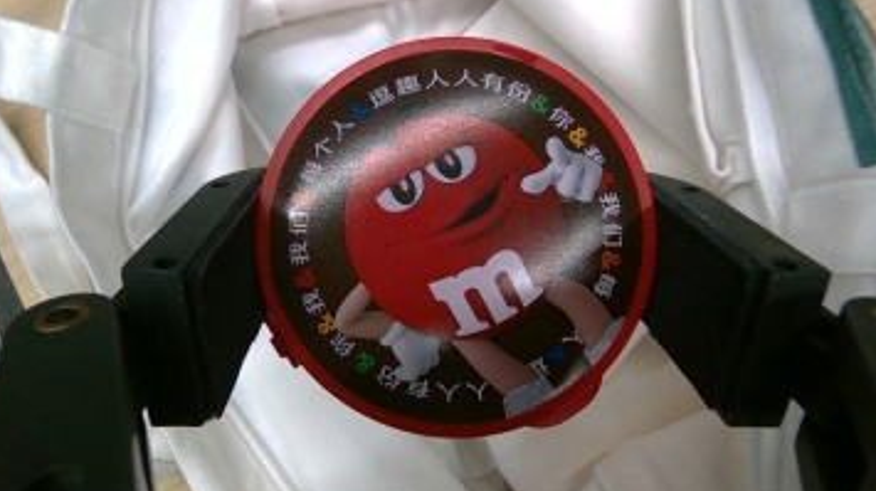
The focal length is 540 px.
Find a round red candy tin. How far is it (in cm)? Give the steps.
Position in the image: (455, 213)
Edges: (456, 38), (456, 435)
Size in the image = 435 − 38 = 397 px
Actual size ≈ 6.5 cm
Depth = focal length × actual size / size in the image = 540 × 6.5 / 397 = 8.8 cm
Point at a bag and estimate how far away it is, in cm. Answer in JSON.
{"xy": [682, 3], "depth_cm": 17.2}
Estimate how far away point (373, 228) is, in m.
0.09
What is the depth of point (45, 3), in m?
0.27
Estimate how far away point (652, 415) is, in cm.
20.1
